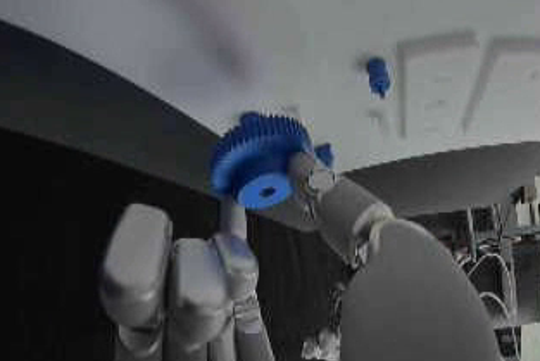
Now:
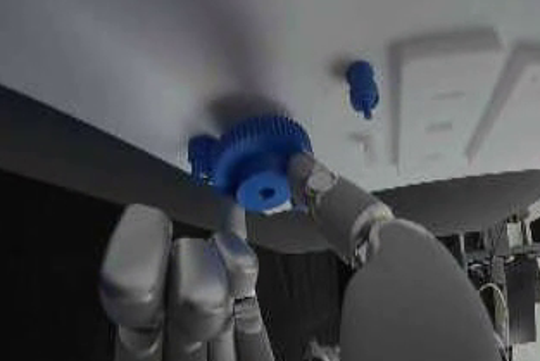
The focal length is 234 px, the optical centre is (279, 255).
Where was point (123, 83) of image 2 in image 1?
[198, 66]
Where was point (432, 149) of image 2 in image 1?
[432, 123]
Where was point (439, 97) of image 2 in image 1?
[434, 82]
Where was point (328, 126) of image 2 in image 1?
[350, 105]
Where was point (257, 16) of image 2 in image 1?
[308, 26]
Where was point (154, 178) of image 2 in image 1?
[198, 151]
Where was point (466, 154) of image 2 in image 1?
[461, 127]
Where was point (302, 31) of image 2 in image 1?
[337, 37]
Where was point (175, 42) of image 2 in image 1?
[247, 39]
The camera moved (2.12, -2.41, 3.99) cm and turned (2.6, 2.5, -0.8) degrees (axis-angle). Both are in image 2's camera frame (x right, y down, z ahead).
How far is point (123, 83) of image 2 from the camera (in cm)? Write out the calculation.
In image 1: (198, 66)
Lens distortion: too large to triangulate
Estimated depth ≈ 8.8 cm
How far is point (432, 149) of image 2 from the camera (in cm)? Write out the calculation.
In image 1: (432, 123)
Lens distortion: too large to triangulate
Estimated depth ≈ 14.6 cm
